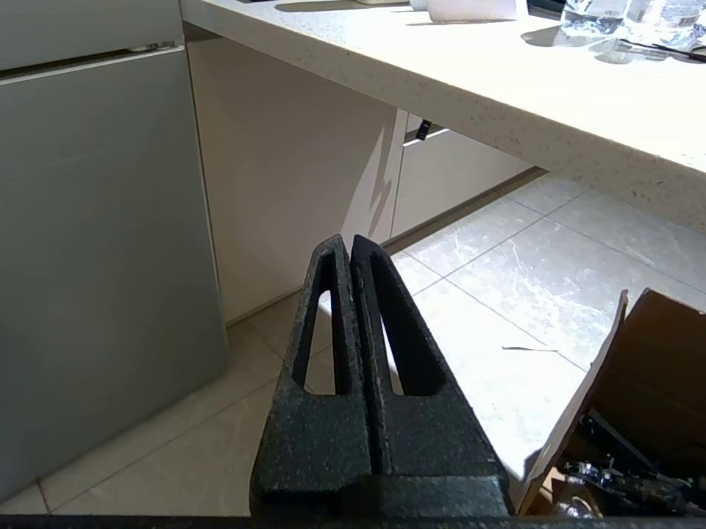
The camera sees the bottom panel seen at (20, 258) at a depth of 67.1 centimeters.
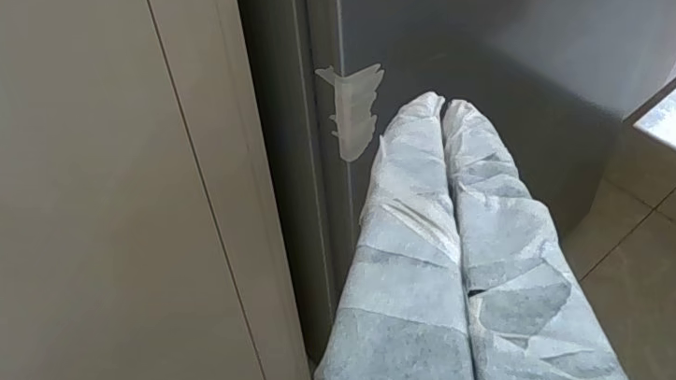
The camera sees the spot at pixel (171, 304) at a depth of 63.5 centimeters.
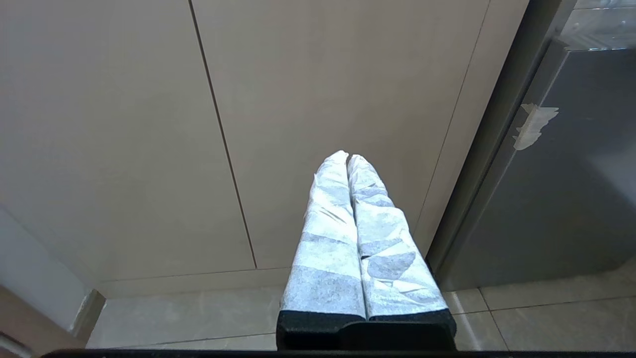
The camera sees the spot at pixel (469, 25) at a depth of 53.7 centimeters.
